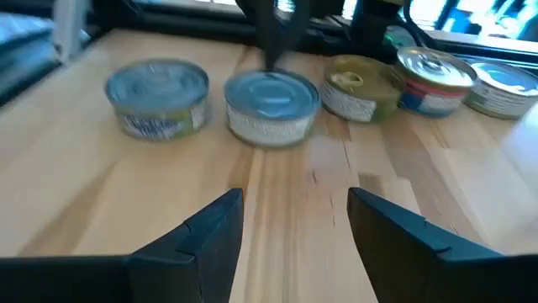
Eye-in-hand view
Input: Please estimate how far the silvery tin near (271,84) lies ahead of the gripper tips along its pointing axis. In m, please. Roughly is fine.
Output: Looks like 0.17 m.
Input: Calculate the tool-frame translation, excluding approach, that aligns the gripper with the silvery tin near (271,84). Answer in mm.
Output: You'd move 14 mm to the left and 25 mm up.
